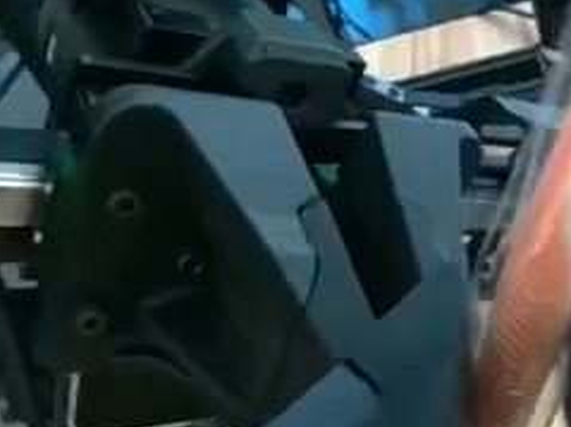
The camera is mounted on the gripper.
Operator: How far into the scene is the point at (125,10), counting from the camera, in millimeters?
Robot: approx. 168 millimeters
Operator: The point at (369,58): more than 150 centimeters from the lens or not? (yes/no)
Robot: no
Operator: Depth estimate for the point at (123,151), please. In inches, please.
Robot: approx. 4.9 inches
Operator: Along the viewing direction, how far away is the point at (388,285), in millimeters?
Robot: approx. 132 millimeters
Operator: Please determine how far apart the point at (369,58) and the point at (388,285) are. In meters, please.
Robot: approx. 0.604 meters
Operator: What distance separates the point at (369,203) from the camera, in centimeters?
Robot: approx. 14.1 centimeters
